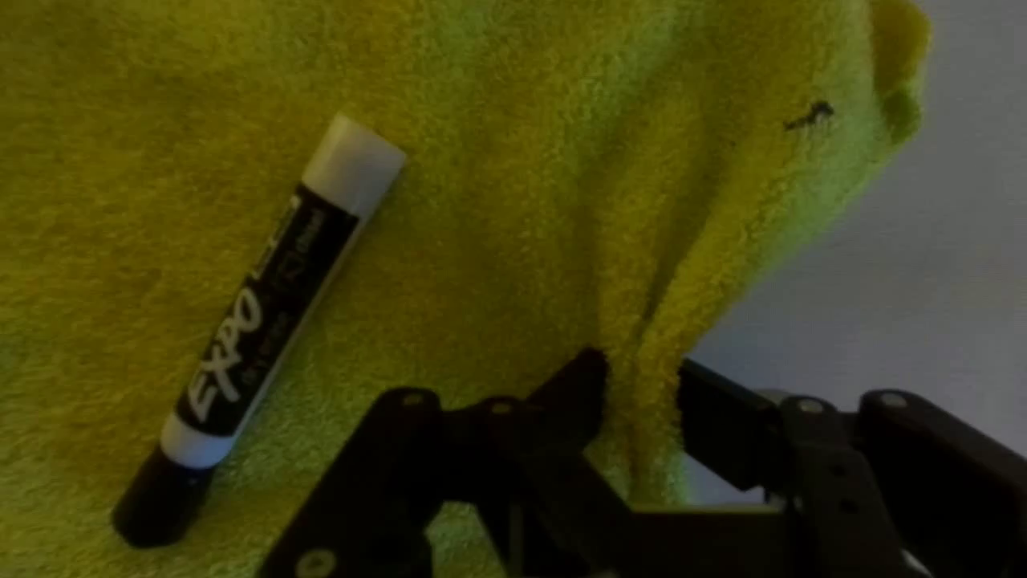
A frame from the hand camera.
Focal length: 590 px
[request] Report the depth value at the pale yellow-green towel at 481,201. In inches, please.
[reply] approx. 6 in
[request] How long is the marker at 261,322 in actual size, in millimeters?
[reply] approx. 123 mm
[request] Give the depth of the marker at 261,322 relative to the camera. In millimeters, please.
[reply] approx. 144 mm
